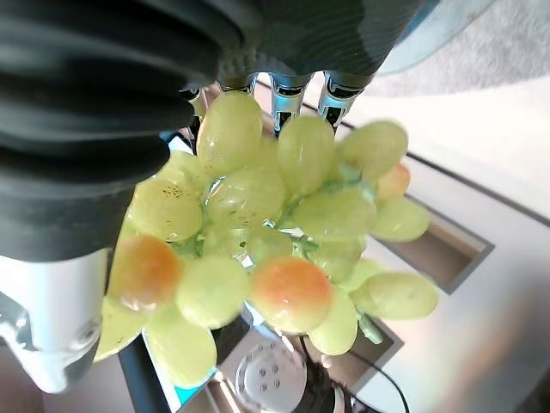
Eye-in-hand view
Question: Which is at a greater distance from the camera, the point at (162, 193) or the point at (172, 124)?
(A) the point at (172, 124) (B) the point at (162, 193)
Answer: (B) the point at (162, 193)

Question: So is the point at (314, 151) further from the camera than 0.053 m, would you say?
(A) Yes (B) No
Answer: (A) Yes

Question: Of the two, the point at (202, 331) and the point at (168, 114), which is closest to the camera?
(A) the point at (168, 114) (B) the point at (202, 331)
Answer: (A) the point at (168, 114)

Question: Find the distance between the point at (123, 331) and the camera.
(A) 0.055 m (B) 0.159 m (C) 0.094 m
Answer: (C) 0.094 m

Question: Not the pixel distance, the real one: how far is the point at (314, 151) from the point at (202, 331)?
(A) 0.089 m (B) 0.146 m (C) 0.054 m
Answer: (A) 0.089 m

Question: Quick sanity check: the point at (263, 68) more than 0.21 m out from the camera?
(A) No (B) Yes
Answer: (A) No

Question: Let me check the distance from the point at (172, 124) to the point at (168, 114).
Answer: 0.003 m

